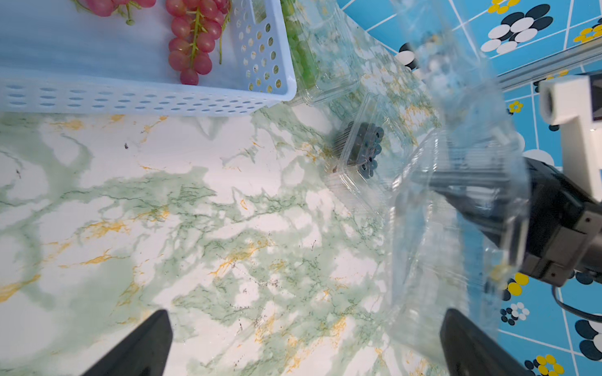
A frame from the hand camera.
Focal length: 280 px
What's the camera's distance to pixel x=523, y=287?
27.8 inches
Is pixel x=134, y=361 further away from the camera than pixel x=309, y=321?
no
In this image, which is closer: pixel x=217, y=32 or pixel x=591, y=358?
pixel x=217, y=32
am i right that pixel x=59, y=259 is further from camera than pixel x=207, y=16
no
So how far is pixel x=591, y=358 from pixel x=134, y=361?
35.3 inches
